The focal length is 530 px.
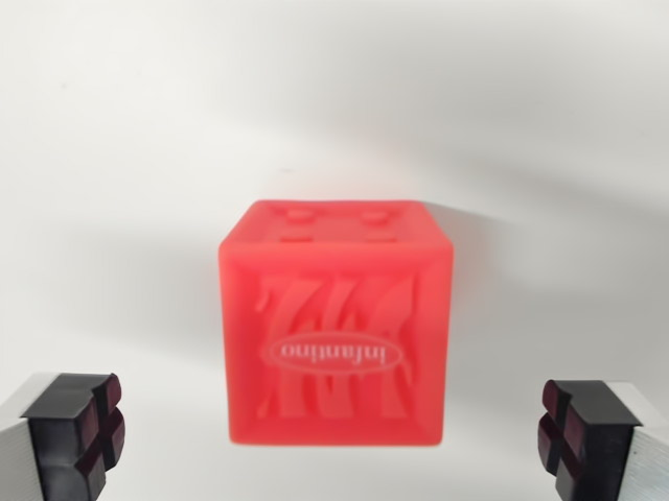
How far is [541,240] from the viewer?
0.170 meters

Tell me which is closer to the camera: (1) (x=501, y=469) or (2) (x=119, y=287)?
(2) (x=119, y=287)

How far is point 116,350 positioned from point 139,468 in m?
0.048

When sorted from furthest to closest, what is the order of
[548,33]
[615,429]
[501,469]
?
[501,469]
[548,33]
[615,429]

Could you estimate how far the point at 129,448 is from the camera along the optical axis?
19.3cm

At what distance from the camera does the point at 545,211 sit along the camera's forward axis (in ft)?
0.547

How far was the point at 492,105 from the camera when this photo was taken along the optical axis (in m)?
0.157

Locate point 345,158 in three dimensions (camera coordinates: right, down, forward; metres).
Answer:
(0.001, -0.029, 0.162)

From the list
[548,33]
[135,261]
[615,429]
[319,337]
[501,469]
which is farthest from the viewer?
[501,469]

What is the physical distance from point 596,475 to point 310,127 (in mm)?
115

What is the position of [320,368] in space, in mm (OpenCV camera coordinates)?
(-5, 28, 126)

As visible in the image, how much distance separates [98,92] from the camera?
15.6 centimetres

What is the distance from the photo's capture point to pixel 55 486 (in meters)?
0.091

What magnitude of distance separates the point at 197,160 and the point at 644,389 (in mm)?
169

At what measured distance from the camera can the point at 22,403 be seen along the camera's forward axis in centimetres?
9.2

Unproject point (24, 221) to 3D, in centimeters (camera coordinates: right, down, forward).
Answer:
(-10.0, -1.0, 16.8)

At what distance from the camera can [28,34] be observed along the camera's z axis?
0.497 ft

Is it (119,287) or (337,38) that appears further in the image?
(119,287)

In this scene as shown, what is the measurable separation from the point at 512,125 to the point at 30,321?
168mm

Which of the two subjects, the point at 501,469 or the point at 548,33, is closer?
the point at 548,33

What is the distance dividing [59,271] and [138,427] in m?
0.062

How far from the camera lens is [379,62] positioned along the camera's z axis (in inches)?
6.05

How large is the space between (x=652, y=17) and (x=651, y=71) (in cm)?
1.5
